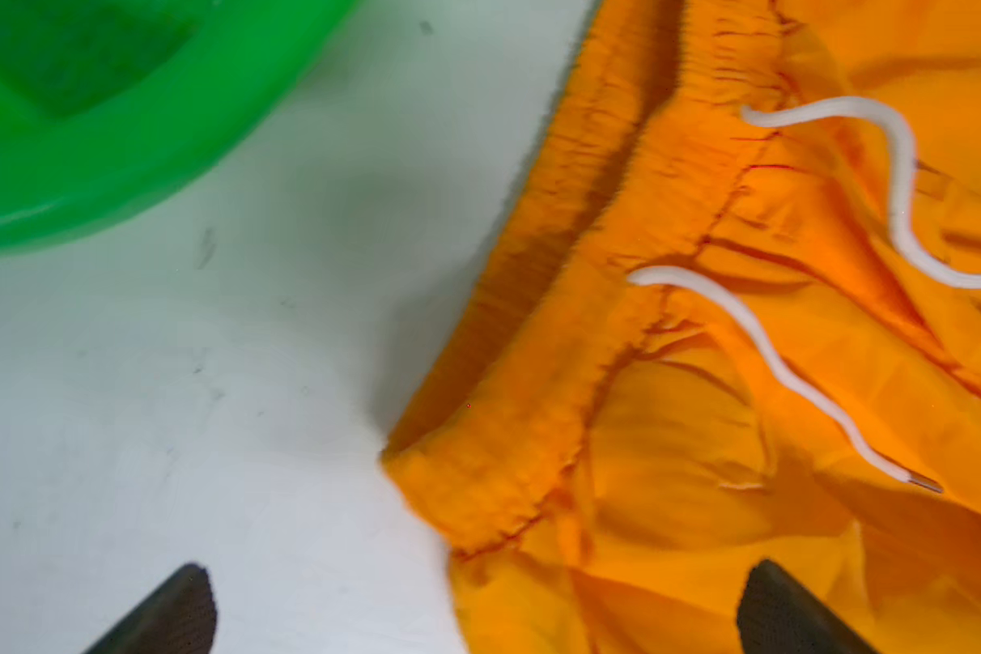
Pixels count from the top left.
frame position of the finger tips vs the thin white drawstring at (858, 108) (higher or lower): Lower.
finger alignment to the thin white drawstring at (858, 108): 123 millimeters right, then 55 millimeters up.
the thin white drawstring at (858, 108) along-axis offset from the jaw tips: 113 millimeters.
